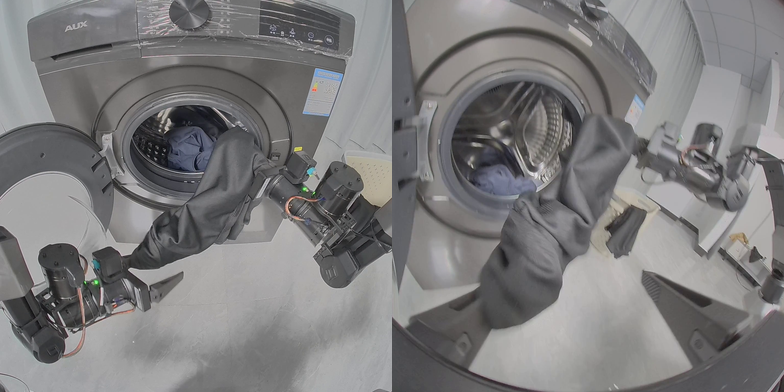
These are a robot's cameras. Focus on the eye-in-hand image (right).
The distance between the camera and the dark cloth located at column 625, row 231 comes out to 62.9 cm.
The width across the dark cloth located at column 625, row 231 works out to 14.8 cm.
